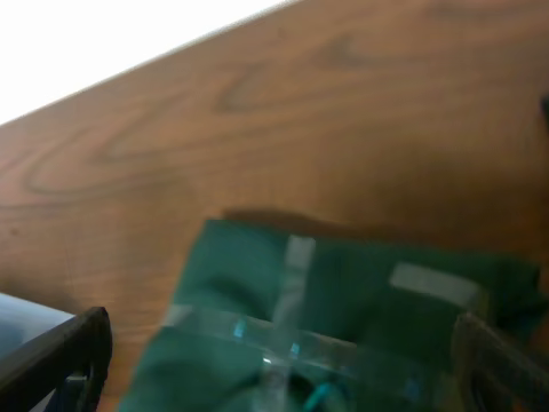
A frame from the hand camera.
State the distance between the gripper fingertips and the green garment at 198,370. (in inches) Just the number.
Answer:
3.4
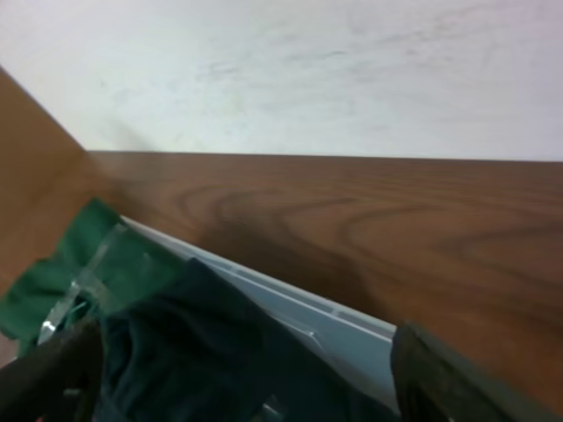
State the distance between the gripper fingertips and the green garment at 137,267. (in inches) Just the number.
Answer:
8.7
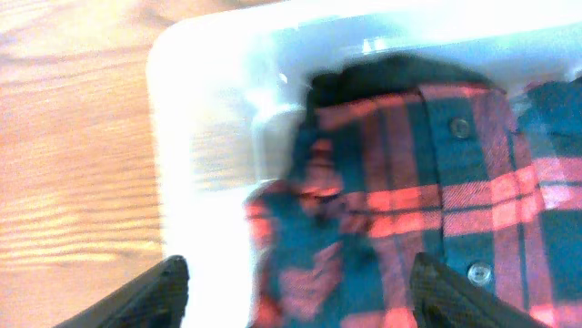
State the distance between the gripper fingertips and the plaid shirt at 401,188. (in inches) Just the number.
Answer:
3.5
